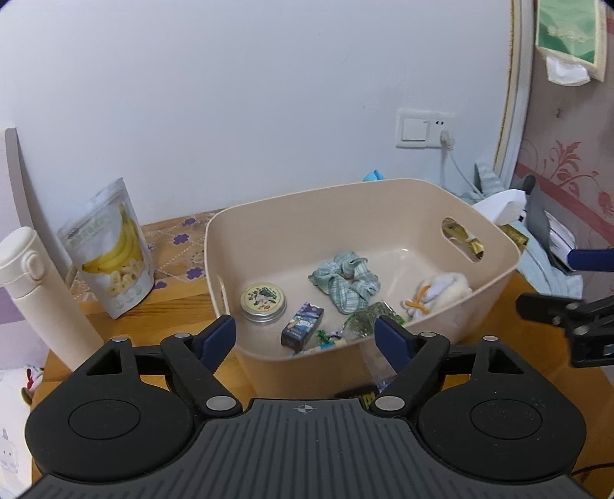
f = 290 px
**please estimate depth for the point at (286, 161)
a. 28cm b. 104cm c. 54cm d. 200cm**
c

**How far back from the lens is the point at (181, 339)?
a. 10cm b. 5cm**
a

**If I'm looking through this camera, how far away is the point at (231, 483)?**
4cm

